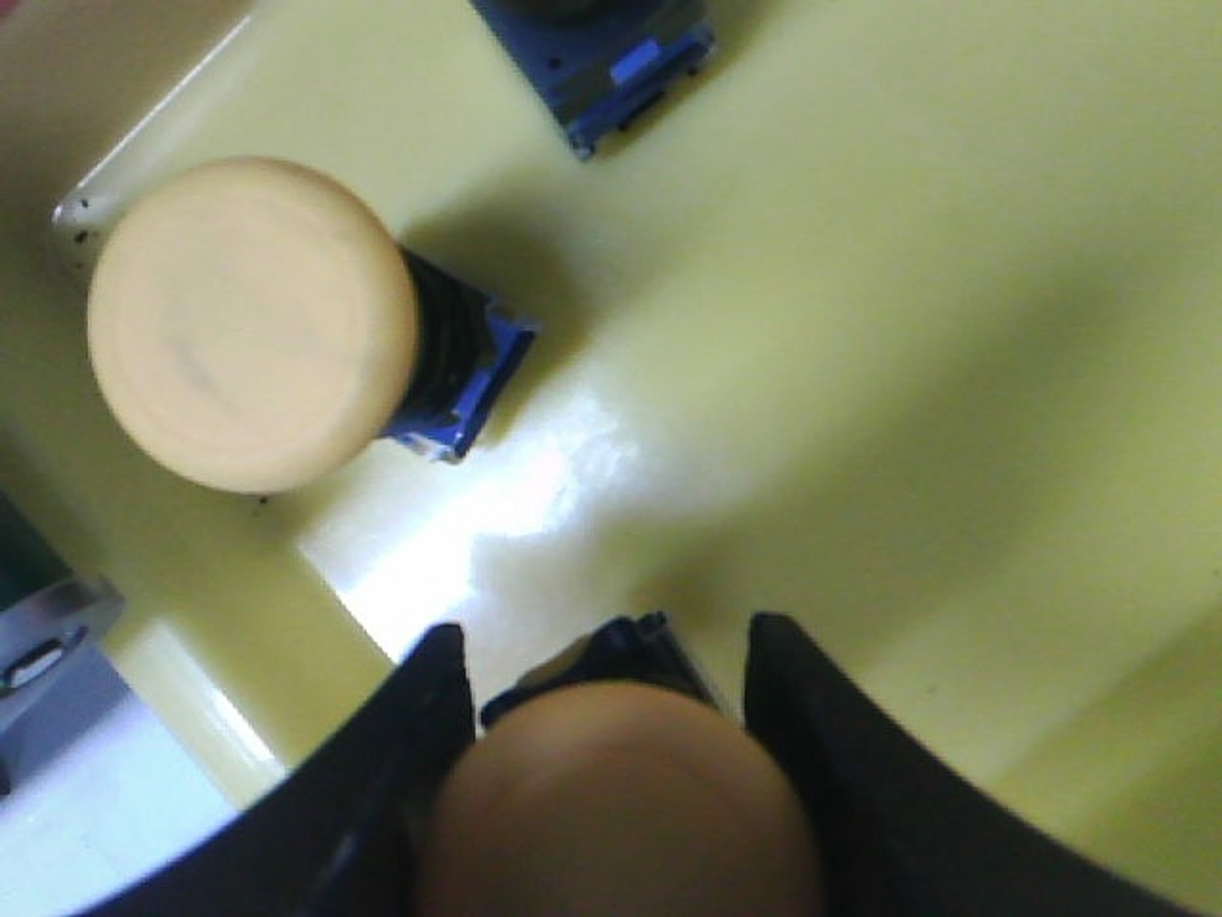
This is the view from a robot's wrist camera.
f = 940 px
The yellow button appears at a camera distance of four inches.
